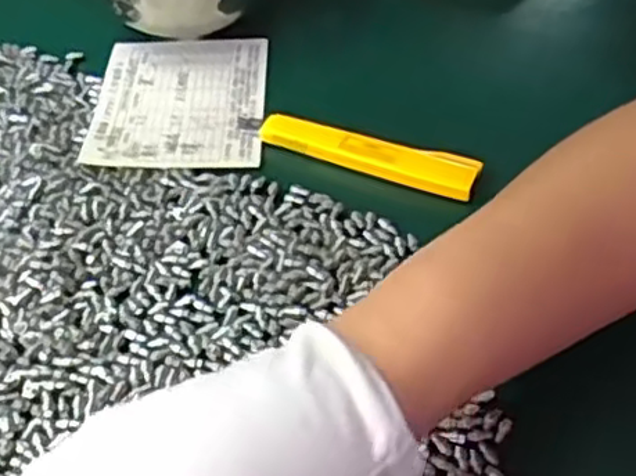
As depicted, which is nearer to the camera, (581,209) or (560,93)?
(581,209)

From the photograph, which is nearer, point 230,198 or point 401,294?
point 401,294

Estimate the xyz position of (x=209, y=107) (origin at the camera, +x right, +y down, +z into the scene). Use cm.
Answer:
(-5.8, -7.0, 43.9)

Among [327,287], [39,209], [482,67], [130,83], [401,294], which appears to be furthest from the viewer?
[482,67]

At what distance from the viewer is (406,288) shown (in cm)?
23.3

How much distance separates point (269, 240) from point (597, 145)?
0.495 feet

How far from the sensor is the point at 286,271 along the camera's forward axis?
1.178ft

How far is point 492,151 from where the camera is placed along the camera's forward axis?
0.544 metres

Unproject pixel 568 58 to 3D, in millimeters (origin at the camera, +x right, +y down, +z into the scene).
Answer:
(155, -111, 493)

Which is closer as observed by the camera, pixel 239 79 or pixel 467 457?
pixel 467 457

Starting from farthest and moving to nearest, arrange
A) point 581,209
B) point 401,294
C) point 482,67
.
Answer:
point 482,67 → point 581,209 → point 401,294

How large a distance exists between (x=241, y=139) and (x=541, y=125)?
0.216 m

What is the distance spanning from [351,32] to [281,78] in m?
0.058

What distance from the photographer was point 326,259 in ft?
1.189

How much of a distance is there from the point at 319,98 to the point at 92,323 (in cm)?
25.1

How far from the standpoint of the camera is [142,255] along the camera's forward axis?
37.3cm

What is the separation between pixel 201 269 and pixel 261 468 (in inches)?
7.34

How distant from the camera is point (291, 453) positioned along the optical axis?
192 millimetres

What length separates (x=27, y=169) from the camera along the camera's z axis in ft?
1.352

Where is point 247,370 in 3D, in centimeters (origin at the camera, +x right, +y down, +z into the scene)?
(-1.9, 3.5, 21.8)

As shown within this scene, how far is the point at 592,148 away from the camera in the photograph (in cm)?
30.3

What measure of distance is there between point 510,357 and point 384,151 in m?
0.161

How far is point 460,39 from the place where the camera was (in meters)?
0.500
